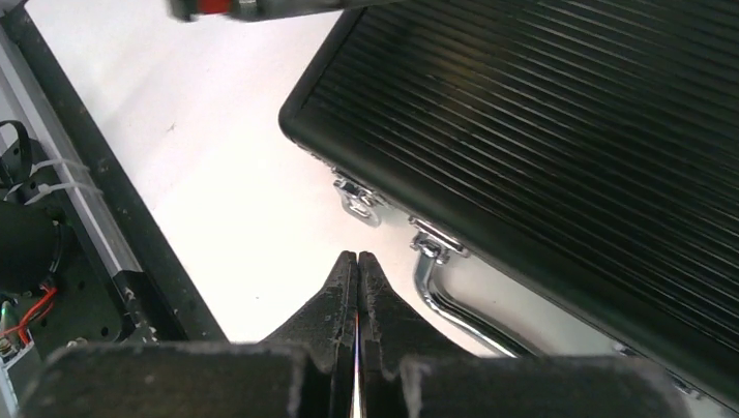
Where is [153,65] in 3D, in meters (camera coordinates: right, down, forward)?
(-0.166, -0.110, 0.339)

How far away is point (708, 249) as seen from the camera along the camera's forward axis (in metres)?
0.16

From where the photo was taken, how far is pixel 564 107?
181 millimetres

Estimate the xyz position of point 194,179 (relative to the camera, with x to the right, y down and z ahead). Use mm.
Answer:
(-121, -20, 306)

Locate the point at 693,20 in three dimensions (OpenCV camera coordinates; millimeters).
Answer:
(126, -73, 173)

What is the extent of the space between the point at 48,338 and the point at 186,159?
0.516 feet

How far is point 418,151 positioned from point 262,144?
136 mm

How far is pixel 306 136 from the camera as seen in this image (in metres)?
0.21

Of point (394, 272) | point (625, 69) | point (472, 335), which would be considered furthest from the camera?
point (394, 272)

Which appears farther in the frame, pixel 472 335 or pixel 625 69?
pixel 472 335

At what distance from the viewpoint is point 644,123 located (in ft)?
0.56

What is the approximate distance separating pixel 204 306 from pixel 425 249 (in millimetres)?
155

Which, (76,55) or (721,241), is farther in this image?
(76,55)

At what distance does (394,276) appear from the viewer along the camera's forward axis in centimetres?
25.0

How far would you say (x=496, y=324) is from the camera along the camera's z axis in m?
0.23

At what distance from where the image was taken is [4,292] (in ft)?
0.97

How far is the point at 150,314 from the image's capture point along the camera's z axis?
0.960 ft

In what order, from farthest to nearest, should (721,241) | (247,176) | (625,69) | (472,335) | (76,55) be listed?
(76,55)
(247,176)
(472,335)
(625,69)
(721,241)

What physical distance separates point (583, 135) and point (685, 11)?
0.06 meters

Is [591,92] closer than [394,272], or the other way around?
[591,92]

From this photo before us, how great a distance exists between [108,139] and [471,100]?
286 mm

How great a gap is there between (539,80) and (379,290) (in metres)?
0.13

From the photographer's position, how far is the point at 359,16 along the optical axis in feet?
0.72
